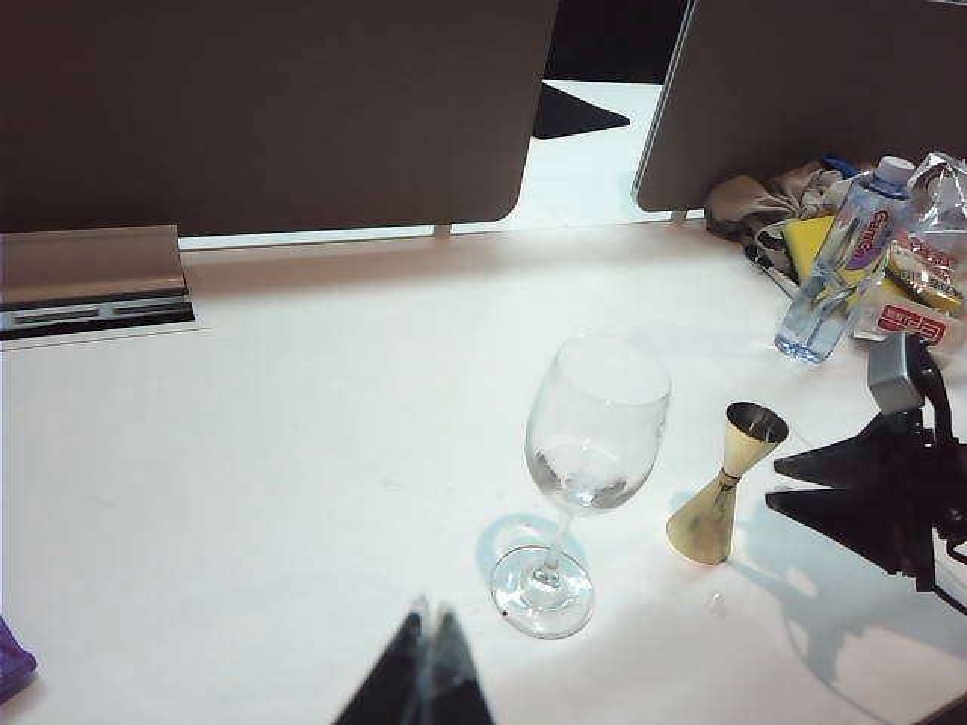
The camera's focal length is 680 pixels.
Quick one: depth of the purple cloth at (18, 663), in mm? 371 millimeters
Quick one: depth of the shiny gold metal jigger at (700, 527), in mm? 534 millimeters
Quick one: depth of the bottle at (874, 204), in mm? 691 millimeters
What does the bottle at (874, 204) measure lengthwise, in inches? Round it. 9 inches
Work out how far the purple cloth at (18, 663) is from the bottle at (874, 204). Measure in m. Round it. 0.78 meters
